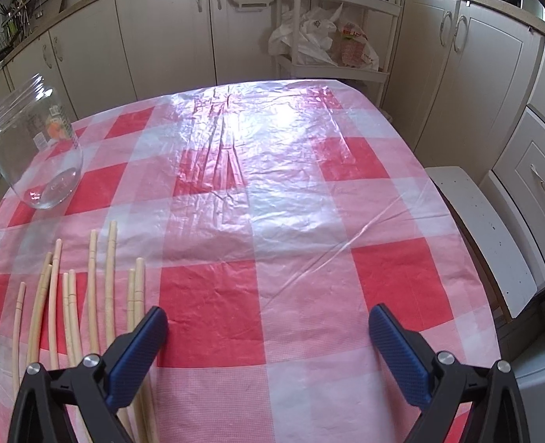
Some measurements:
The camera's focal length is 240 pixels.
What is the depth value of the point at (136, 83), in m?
Approximately 0.814 metres

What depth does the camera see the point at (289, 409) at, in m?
Approximately 0.082 metres

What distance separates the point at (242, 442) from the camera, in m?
Approximately 0.071 metres

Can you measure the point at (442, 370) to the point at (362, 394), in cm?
Approximately 4.6 centimetres

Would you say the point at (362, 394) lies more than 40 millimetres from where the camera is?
Yes

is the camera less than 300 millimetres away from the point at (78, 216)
Yes

